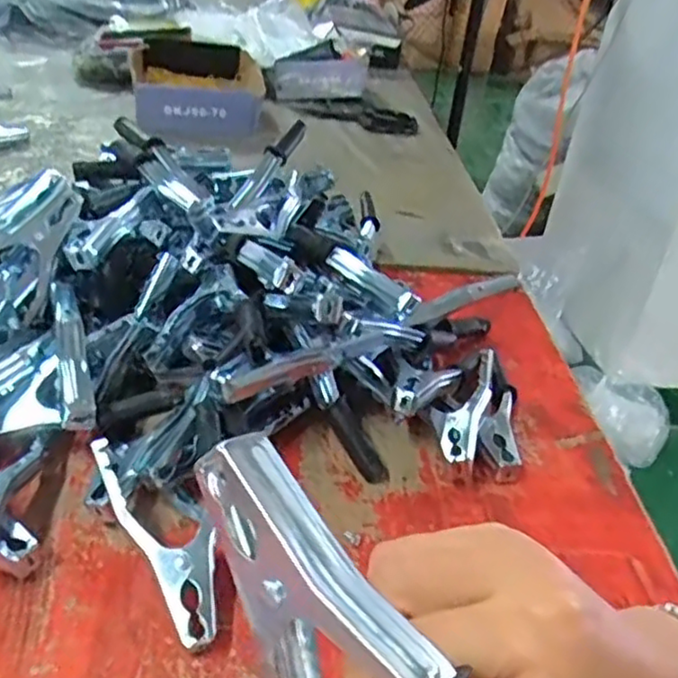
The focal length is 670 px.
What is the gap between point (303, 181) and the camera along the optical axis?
77.1 cm

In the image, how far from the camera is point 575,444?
1.790 feet

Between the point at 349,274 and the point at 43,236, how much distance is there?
246 millimetres

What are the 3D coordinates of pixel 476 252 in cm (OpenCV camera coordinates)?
(16.9, -10.7, 83.1)

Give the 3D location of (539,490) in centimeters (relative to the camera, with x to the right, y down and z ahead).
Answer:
(14.9, 11.3, 50.1)

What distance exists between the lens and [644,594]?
43.2cm

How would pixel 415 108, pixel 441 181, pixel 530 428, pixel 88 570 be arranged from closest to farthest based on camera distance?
pixel 88 570
pixel 530 428
pixel 441 181
pixel 415 108

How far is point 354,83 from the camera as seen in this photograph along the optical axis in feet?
4.363

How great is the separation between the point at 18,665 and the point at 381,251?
576 mm

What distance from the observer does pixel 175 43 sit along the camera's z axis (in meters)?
1.273

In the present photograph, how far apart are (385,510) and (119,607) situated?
18.2 centimetres

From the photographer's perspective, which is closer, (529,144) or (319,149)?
(319,149)

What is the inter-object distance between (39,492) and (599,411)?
1.498m

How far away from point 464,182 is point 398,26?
1233mm

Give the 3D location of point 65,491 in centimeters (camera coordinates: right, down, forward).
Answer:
(-18.2, 10.2, 45.0)

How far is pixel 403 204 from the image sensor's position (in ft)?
3.086

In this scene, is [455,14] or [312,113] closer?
[312,113]

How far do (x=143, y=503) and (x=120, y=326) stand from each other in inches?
5.08

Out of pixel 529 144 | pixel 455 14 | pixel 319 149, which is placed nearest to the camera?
pixel 319 149

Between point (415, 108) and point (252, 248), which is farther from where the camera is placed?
point (415, 108)

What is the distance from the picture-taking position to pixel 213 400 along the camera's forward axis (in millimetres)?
451

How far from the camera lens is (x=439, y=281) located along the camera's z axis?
76.6cm

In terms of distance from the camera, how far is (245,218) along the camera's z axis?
0.611 metres
